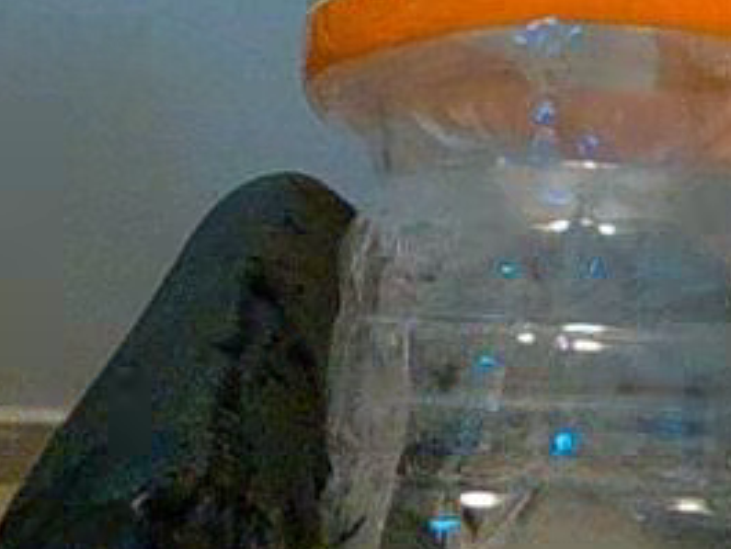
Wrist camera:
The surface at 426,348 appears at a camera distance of 7.9 centimeters.
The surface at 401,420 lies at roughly 7.9 centimeters from the camera.
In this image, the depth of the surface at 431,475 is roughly 7.8 centimeters.
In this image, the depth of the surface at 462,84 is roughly 7.9 centimeters.
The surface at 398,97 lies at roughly 8.3 centimeters from the camera.
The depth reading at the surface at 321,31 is 8.7 centimeters.
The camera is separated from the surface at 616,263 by 7.6 centimeters.
